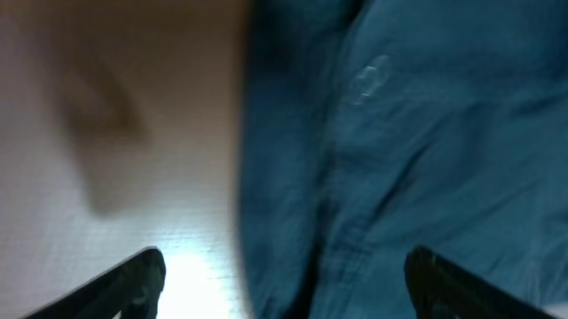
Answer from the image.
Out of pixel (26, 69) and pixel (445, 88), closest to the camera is pixel (26, 69).
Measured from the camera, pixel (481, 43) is 20.5 cm away.
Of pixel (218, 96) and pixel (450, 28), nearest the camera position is pixel (218, 96).
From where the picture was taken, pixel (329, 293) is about 19.5 cm away.
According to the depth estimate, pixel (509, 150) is 23.0 cm from the camera.
